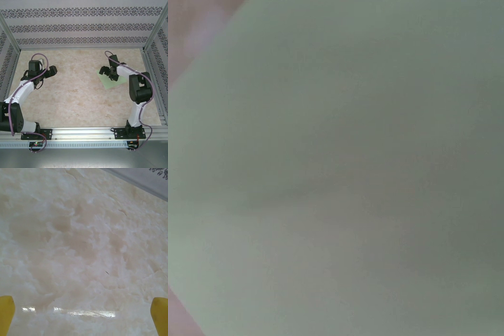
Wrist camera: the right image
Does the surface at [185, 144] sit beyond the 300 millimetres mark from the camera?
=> No
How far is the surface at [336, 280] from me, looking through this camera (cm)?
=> 11.4 centimetres
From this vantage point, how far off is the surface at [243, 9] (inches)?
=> 4.5 inches
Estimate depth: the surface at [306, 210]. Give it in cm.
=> 11.5 centimetres
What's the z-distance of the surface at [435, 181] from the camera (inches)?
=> 4.1 inches
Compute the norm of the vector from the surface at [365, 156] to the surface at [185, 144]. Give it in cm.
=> 6.0 centimetres
